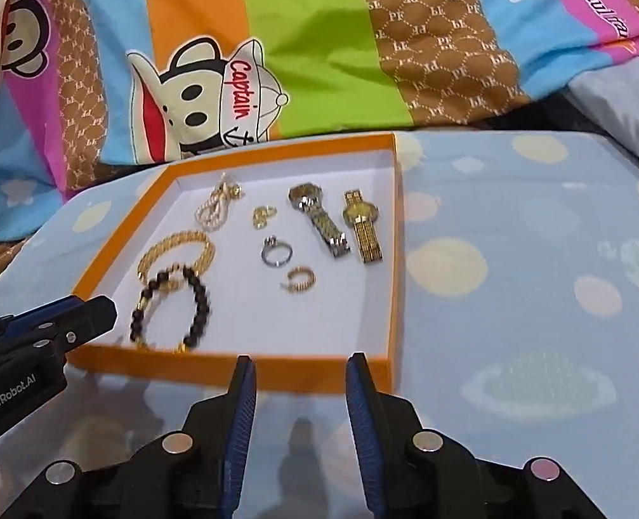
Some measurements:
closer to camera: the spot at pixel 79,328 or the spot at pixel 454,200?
the spot at pixel 79,328

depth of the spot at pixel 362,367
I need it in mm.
108 mm

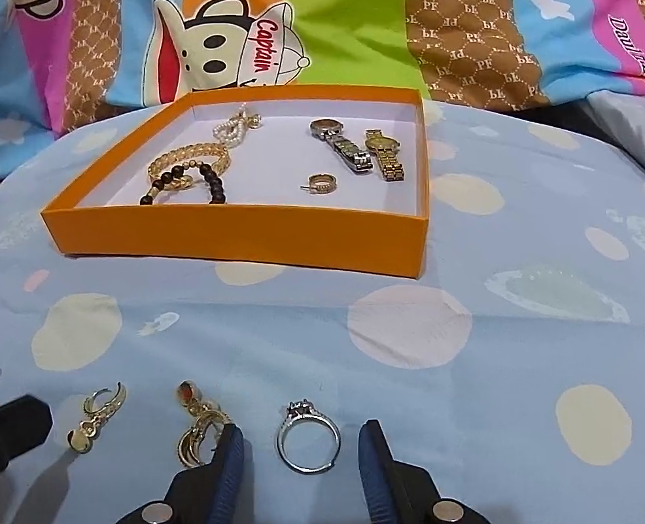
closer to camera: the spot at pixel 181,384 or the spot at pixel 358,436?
the spot at pixel 358,436

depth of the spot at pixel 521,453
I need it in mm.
111 mm

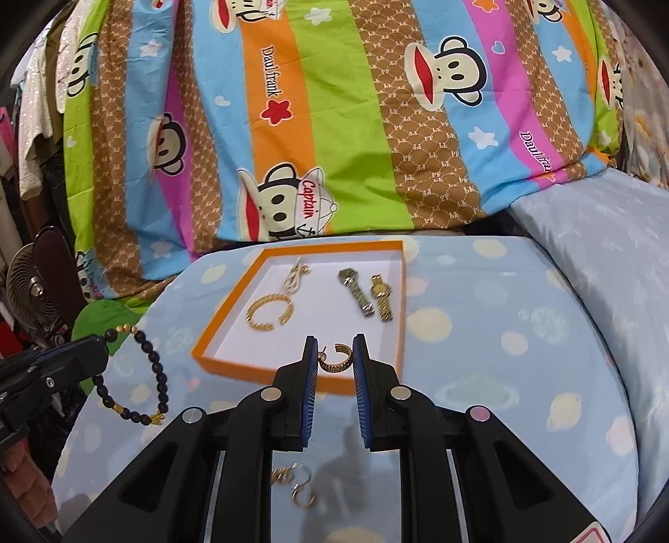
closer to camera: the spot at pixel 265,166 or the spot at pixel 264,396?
the spot at pixel 264,396

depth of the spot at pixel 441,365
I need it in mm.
207 mm

